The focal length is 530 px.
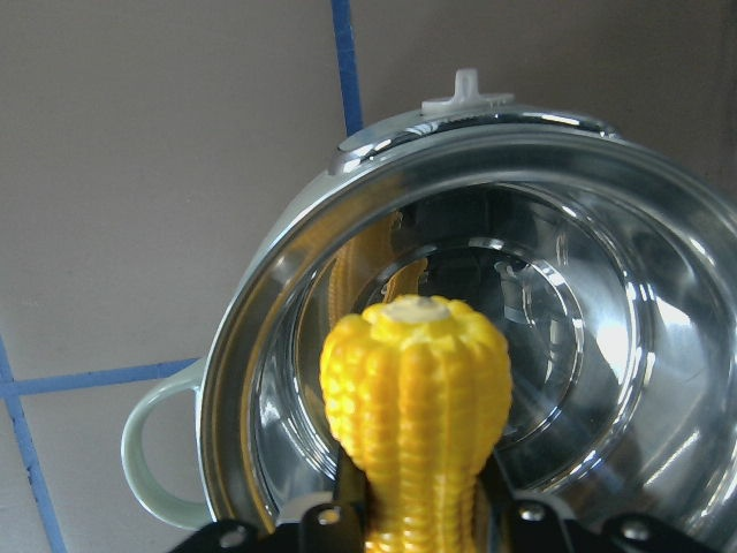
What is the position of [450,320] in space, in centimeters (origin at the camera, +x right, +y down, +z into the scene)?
(2.0, 1.2, 13.9)

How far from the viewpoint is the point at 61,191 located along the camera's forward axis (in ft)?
1.031

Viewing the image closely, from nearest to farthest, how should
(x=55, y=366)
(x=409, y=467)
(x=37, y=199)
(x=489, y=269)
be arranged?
(x=409, y=467), (x=489, y=269), (x=37, y=199), (x=55, y=366)

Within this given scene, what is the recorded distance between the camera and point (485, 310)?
300 millimetres

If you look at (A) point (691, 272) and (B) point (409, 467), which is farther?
(A) point (691, 272)

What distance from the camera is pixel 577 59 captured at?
0.993 feet

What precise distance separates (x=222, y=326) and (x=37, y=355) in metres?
0.219

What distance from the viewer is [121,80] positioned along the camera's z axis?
0.300 metres

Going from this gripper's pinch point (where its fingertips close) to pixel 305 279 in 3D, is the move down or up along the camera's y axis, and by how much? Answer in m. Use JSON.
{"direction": "up", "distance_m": 0.057}

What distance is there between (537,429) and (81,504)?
30.8 cm

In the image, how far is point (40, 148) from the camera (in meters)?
0.308

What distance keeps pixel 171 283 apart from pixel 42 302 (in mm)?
82

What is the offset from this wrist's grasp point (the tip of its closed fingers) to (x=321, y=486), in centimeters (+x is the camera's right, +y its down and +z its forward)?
(-3.7, 4.4, 9.9)

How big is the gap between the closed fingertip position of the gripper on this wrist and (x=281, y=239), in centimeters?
8.7

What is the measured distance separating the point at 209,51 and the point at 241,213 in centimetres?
9.2

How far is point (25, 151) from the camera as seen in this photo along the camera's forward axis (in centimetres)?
30.8

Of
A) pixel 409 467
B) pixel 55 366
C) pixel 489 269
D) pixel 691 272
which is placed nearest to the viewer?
pixel 409 467

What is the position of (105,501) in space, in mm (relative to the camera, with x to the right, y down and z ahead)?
(-184, 155, 364)

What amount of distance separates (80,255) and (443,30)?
252mm

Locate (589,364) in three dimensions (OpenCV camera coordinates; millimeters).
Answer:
(120, 50, 298)

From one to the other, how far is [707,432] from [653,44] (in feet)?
0.695

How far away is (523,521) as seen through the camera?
11.0cm

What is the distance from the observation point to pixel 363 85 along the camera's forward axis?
0.304m

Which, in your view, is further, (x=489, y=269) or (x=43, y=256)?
(x=43, y=256)

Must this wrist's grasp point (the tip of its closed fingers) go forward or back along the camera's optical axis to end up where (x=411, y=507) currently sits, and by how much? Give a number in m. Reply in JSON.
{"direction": "back", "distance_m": 0.027}

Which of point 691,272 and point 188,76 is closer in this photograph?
point 691,272

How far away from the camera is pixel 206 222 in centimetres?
32.0
